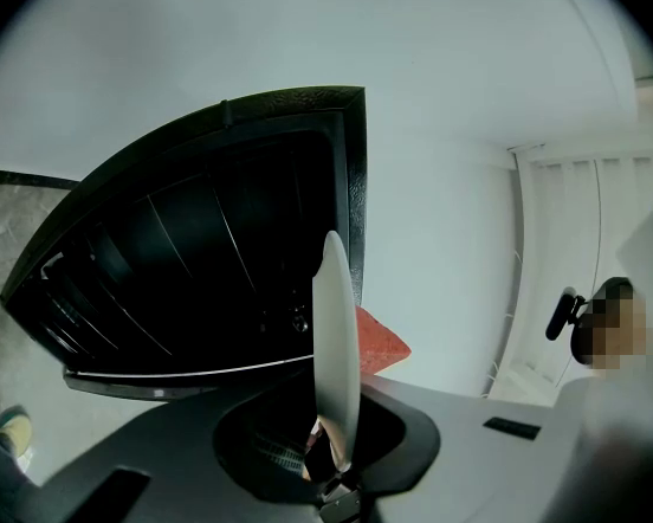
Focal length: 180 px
For the point at (x=446, y=324) and the point at (x=424, y=142), which is farther from the camera? Tell me briefly.
Answer: The point at (x=446, y=324), I'd say.
For the point at (x=427, y=150) and the point at (x=453, y=247), which is farther from the camera? Tell me briefly.
Answer: The point at (x=453, y=247), I'd say.
How far do you reckon the point at (x=424, y=142) is from the point at (x=453, y=247)? (in mm) A rough figure will do. Tell me briefly.
Answer: Looks like 628 millimeters.
How far from the camera would you say the point at (x=445, y=238) is? (in mm) A rough figure will do. Tell me briefly.
Answer: Maybe 947 millimeters.
Could you estimate how far the point at (x=445, y=147) is from the camera? (in mm) A rough figure will do. Tell me briefly.
Answer: 836 millimeters or so.
Find the real distance, not the image one, between the point at (x=427, y=150) and the point at (x=381, y=191). (in mm) A rough figure will do. Tell me briefly.
Answer: Around 378 millimeters.
